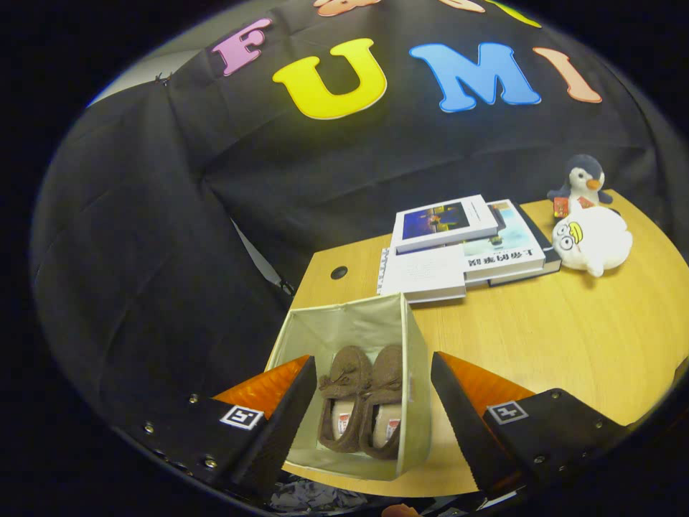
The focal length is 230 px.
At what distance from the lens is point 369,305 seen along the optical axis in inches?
12.57

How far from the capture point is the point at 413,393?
0.667ft

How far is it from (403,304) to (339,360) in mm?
196

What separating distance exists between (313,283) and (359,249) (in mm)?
192

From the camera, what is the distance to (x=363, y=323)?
34.9 centimetres

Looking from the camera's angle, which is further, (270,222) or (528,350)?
(270,222)

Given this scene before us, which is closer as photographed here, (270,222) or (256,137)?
(256,137)

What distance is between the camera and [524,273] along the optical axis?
0.348 meters

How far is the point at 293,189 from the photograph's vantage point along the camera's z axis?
2.640 feet

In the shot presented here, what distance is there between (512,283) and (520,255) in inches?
2.91

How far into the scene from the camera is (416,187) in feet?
2.285

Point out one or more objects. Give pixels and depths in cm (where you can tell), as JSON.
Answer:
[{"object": "white plush toy", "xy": [593, 240]}, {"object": "table", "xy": [553, 337], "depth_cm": 25.4}, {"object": "beige fabric storage box", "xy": [415, 373]}, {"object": "penguin plush", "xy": [583, 179]}]

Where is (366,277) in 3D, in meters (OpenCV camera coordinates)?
(0.059, 0.059, 0.638)

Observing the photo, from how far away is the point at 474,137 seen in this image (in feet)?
1.750

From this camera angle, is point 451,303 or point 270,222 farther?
point 270,222

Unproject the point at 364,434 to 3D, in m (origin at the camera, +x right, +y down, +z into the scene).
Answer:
(0.019, 0.300, 0.255)

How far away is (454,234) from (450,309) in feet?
0.587

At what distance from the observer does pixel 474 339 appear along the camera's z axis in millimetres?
339
